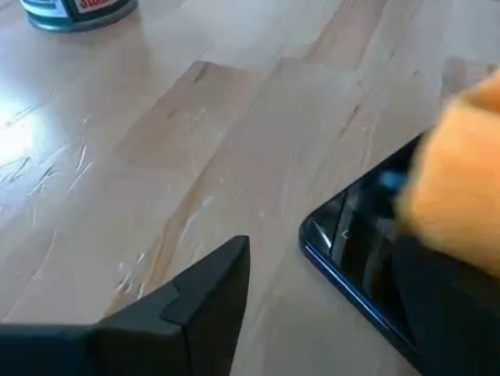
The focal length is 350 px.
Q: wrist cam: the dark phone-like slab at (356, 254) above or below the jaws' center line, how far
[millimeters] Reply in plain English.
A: In the tool frame, the up-or-down offset from the tool line to the dark phone-like slab at (356, 254) is 11 mm down.
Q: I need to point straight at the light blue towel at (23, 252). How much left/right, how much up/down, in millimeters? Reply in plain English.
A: I can't answer that: there isn't a light blue towel in the photo.
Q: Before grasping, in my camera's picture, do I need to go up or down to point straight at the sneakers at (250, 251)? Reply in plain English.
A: The camera can't see the sneakers from here.
